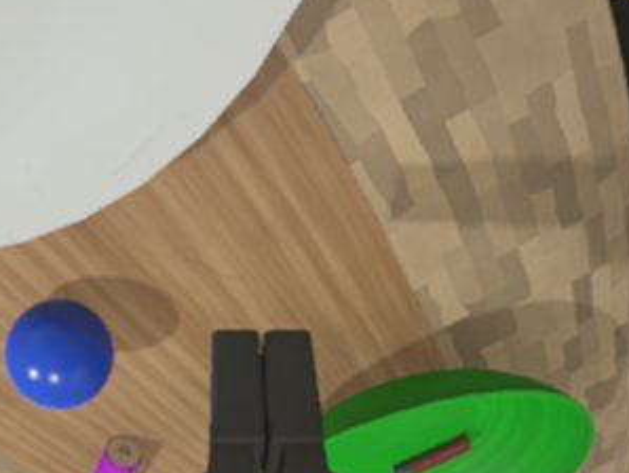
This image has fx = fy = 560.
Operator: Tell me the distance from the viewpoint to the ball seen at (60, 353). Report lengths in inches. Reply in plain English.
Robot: The ball seen at (60, 353) is at a depth of 6.4in.
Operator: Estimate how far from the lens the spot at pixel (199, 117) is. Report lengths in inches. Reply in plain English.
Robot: From where the picture was taken, the spot at pixel (199, 117) is about 5.4in away.
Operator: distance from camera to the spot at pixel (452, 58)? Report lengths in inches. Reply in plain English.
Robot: The spot at pixel (452, 58) lies at roughly 6.3in from the camera.
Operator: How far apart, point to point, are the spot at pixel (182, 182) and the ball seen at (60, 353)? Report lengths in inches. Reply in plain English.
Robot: In the real scene, the spot at pixel (182, 182) and the ball seen at (60, 353) are separated by 2.7in, point to point.
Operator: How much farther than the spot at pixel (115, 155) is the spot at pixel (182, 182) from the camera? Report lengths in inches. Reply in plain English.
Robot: The spot at pixel (182, 182) is more remote from the camera than the spot at pixel (115, 155) by 1.1in.
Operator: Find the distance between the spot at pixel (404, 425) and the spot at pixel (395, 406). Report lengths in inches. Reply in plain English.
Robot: Measured in 3D, the distance from the spot at pixel (404, 425) to the spot at pixel (395, 406) is 3.3in.
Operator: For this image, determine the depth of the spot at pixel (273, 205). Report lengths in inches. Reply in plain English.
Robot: The spot at pixel (273, 205) has a depth from the camera of 7.1in.
